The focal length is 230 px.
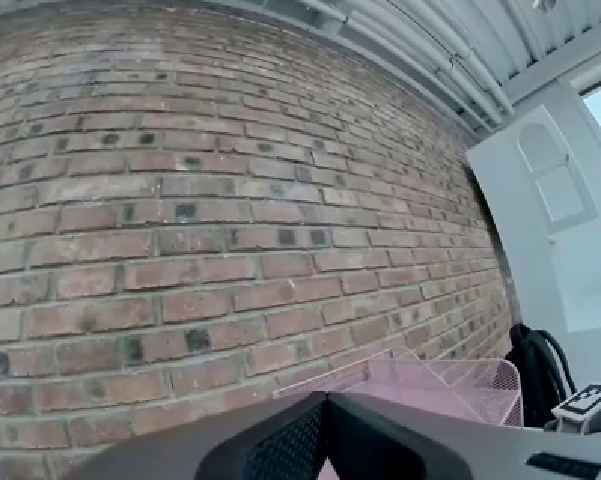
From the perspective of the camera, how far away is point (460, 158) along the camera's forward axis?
1264 mm

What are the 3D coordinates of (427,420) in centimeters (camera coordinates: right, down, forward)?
(4.6, 6.6, 5.9)

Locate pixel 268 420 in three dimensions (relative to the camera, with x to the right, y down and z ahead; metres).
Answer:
(-0.014, 0.067, 0.069)

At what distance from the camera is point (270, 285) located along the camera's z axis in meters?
0.43

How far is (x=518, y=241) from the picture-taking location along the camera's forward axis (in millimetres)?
899

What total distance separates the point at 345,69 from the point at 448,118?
3.695 feet

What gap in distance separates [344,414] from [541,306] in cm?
140.5

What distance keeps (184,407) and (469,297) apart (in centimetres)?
98.0

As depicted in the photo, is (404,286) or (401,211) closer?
(404,286)

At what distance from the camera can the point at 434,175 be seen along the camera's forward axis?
3.127 feet

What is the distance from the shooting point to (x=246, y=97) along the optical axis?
0.61m

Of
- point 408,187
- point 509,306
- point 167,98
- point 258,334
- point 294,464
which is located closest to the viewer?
point 294,464

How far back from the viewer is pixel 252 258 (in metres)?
0.44

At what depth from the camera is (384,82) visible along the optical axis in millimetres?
1145

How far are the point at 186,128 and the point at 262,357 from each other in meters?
0.52

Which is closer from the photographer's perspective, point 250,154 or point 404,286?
point 250,154

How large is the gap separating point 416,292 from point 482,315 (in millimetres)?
481

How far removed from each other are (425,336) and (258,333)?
0.48 m

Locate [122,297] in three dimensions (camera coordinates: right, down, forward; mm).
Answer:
(-292, 81, 322)

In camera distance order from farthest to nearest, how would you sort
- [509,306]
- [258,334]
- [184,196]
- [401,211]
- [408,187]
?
[509,306], [408,187], [401,211], [184,196], [258,334]

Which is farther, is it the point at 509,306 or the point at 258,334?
the point at 509,306

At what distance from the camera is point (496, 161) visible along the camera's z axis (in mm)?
1012

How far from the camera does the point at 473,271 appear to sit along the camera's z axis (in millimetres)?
828
